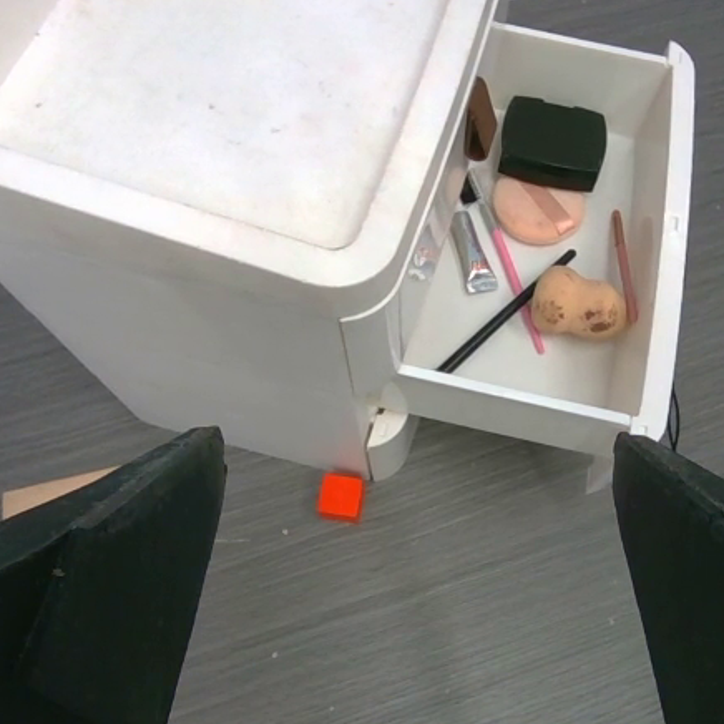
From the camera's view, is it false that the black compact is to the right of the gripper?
No.
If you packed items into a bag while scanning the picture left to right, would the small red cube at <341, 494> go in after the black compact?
No.
